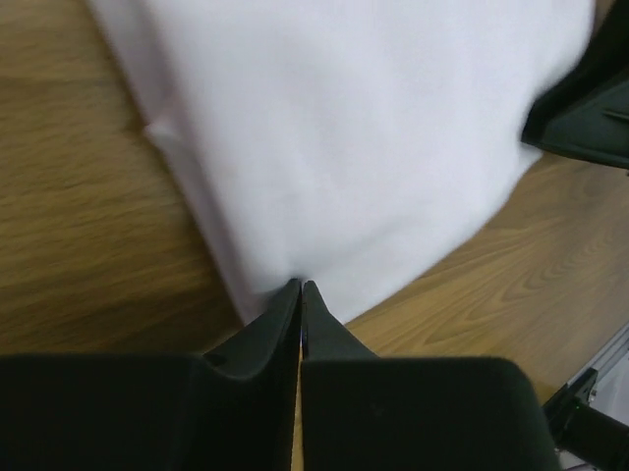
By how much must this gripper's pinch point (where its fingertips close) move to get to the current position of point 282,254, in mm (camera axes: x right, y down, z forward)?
(-7, -13, -5)

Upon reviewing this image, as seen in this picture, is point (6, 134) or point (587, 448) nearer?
point (6, 134)

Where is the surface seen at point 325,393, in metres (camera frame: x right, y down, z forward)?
(0.001, 0.013, 0.032)

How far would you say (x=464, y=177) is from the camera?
0.206m

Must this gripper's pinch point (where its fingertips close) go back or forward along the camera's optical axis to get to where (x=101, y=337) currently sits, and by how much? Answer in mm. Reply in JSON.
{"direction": "back", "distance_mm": 34}

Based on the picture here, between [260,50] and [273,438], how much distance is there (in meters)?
0.108

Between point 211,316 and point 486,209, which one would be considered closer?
point 211,316

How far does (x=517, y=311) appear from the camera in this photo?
1.046 feet

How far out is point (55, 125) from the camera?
9.5 cm

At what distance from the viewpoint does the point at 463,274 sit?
9.62 inches

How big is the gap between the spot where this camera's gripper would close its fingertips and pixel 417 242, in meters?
0.077

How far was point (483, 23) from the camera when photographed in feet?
0.573

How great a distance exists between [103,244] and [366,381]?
3.97 inches

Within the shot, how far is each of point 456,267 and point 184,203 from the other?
0.175 metres

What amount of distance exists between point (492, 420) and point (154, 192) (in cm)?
10.8

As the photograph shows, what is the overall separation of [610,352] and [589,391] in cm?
10.6

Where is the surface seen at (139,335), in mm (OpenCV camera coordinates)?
(-57, 30, 122)

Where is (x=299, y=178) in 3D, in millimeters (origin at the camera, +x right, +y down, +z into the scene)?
(-7, -23, 142)

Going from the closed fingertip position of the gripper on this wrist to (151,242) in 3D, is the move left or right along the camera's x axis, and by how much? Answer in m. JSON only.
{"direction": "left", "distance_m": 0.044}

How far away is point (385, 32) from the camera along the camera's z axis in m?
0.147

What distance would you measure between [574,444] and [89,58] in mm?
585

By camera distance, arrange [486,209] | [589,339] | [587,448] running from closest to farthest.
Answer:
[486,209] → [587,448] → [589,339]

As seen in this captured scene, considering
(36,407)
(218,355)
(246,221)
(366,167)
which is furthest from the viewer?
(366,167)

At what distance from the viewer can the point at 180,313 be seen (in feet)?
0.425

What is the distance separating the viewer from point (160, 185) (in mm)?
114

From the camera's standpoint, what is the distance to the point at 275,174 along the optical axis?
0.441 ft

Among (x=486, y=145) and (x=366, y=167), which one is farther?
(x=486, y=145)
